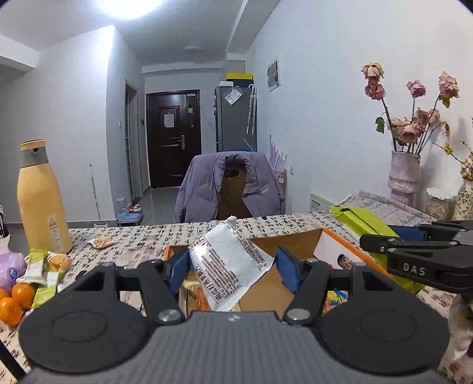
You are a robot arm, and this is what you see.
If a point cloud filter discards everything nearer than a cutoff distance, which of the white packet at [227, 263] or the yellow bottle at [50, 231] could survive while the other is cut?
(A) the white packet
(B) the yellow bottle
B
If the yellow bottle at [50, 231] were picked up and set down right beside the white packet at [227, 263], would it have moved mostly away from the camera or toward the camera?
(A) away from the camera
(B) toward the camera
B
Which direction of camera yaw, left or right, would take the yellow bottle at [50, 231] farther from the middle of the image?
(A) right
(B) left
A
